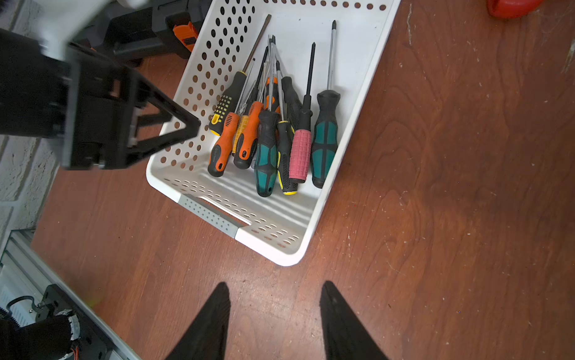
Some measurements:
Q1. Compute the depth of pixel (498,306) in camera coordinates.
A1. 20.2cm

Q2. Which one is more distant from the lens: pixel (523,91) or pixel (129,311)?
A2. pixel (129,311)

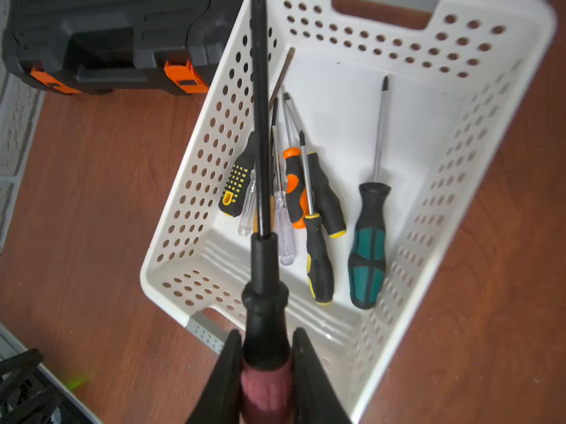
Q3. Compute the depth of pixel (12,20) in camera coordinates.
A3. 29.4cm

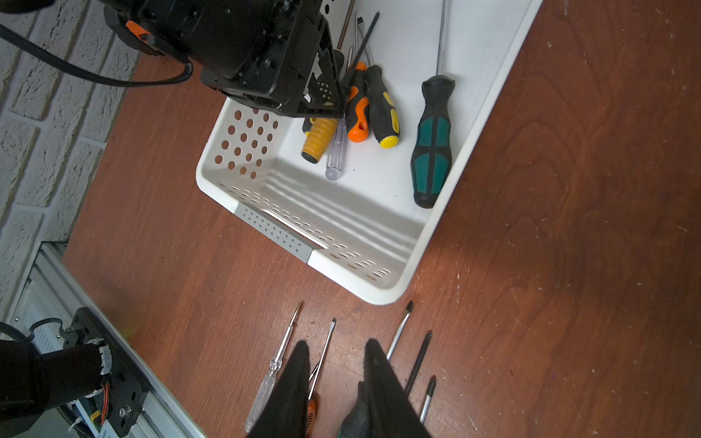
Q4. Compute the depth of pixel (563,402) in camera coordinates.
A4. 17.1cm

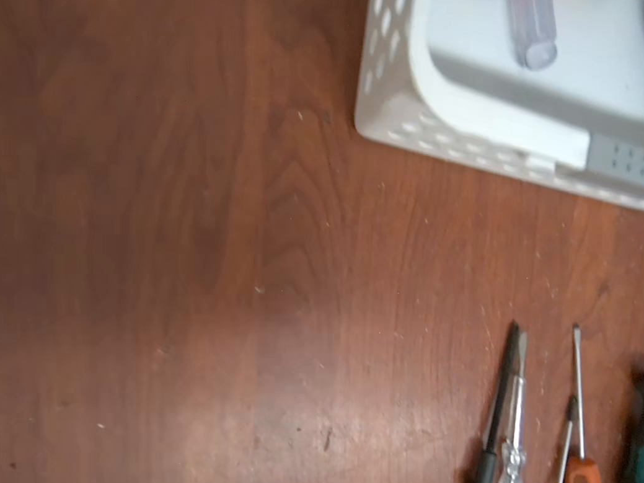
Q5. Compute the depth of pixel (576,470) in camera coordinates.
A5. 21.2cm

